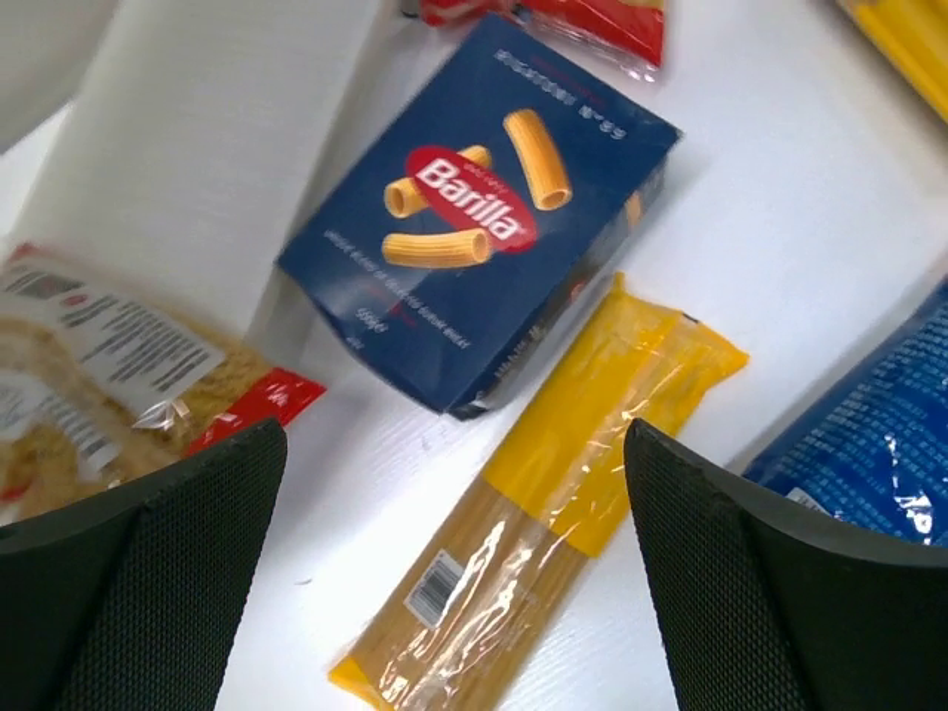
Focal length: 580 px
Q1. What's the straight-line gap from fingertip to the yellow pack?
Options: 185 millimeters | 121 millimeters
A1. 185 millimeters

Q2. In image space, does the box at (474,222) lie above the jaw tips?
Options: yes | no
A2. yes

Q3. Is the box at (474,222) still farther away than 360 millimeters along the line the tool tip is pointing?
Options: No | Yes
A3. No

